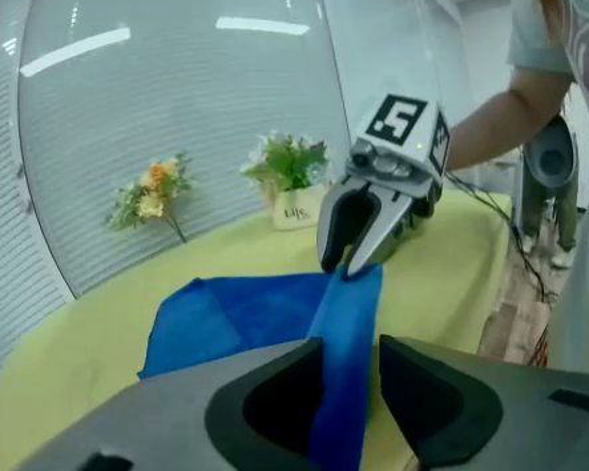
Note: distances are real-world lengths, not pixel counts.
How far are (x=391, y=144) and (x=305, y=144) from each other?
24.2 cm

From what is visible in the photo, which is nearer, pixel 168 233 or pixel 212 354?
pixel 212 354

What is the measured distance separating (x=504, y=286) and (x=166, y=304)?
5.222 ft

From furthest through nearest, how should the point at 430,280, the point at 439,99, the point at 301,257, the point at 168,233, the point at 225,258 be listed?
the point at 439,99 → the point at 168,233 → the point at 225,258 → the point at 301,257 → the point at 430,280

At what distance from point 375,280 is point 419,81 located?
151.2 cm

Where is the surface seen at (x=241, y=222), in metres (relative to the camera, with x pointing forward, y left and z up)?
(0.585, 0.152, 0.036)

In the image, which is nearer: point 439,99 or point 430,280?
point 430,280

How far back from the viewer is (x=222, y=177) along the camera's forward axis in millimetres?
605

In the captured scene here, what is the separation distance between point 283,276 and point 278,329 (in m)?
0.076

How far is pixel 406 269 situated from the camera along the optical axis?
0.189 metres

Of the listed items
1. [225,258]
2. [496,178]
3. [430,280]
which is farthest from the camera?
[496,178]

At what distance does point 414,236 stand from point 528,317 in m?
1.178

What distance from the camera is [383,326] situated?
5.30 inches

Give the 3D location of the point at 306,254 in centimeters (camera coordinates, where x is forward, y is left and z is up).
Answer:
(29.2, -1.7, -2.8)

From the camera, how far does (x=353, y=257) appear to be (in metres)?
0.180

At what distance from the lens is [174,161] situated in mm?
490

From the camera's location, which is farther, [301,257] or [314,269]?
[301,257]

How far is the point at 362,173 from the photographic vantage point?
0.203 metres

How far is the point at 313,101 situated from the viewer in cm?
68.5

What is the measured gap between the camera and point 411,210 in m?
0.177

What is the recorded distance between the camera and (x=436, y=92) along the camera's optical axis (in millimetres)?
1081

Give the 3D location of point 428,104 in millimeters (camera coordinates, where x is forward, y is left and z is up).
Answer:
(134, -112, 120)

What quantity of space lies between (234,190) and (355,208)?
0.492 meters
